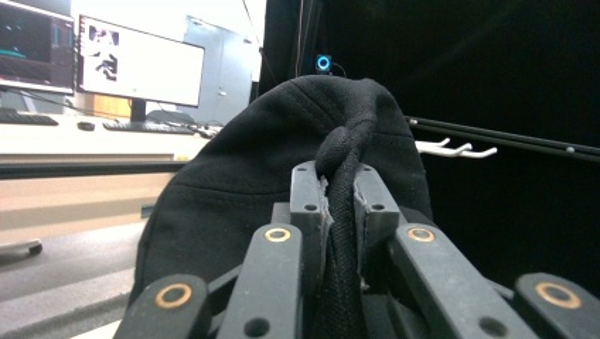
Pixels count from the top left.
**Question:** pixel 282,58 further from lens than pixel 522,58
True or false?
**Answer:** True.

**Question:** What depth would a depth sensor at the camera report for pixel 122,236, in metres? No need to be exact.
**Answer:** 1.95 m.

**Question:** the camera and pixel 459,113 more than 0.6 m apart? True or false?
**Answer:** True.

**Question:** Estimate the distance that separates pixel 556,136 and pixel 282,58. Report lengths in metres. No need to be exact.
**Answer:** 1.12 m.

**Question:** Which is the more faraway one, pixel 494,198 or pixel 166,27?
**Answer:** Pixel 166,27.

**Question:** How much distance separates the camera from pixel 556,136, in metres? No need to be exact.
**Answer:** 0.97 m.

